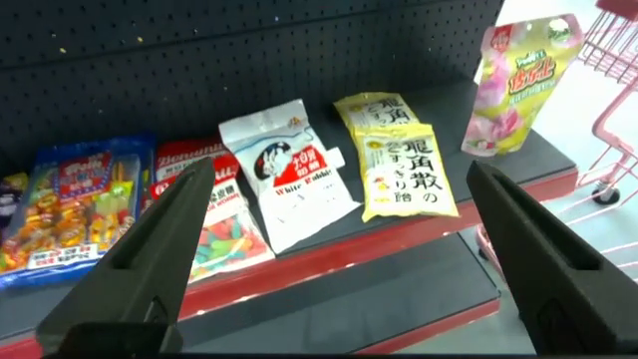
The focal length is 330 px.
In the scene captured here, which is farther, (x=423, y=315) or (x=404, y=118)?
(x=423, y=315)

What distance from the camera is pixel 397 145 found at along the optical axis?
51.7 cm

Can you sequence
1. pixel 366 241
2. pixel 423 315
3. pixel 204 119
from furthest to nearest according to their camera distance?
pixel 423 315 → pixel 204 119 → pixel 366 241

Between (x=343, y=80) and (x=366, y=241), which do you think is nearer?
(x=366, y=241)

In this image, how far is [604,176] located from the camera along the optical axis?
3.261 ft

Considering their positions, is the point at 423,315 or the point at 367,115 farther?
the point at 423,315

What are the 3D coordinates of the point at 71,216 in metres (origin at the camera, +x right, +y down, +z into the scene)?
(-0.317, 0.040, 0.423)

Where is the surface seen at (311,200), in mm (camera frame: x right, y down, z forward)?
(-6, 21, 442)

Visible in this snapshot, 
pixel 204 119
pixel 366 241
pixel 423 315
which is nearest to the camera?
pixel 366 241

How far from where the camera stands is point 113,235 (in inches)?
15.87

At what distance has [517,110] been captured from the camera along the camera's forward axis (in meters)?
0.48

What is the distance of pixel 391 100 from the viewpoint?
601 millimetres

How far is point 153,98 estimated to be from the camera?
0.51m

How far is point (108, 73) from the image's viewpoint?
1.517 ft

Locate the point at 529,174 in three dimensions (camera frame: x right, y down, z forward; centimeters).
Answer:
(33.4, -1.9, 50.6)

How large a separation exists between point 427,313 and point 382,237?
400mm

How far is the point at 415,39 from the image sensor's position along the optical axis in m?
0.58

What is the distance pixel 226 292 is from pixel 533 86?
51.7cm

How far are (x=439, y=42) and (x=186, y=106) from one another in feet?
1.53

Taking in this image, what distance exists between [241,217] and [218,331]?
0.41 m

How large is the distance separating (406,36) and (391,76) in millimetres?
75

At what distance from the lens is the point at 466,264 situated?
2.665 ft

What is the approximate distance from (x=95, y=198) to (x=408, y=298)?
65.4cm
